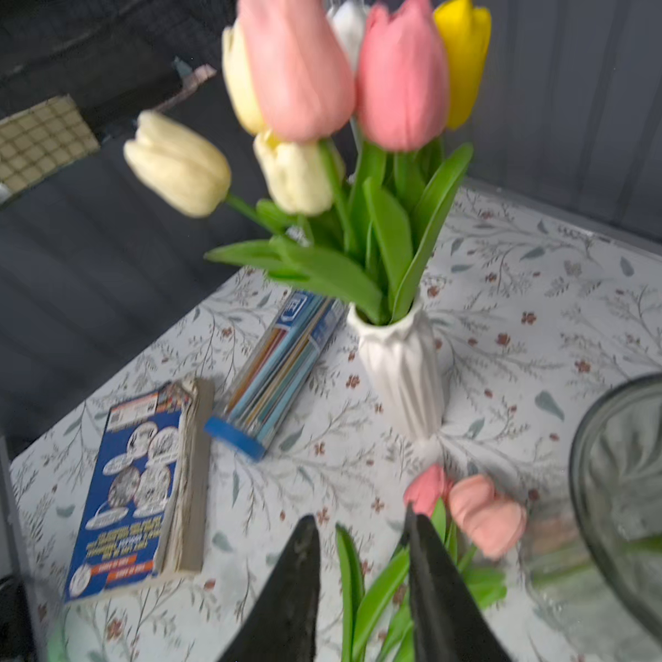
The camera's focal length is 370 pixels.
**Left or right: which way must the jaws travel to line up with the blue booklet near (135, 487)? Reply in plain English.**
From what I can see, left.

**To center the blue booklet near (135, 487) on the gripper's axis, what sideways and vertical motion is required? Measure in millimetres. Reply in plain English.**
Move 244 millimeters left and 227 millimeters down.

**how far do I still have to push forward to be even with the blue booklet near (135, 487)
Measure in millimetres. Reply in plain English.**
Roughly 211 millimeters.

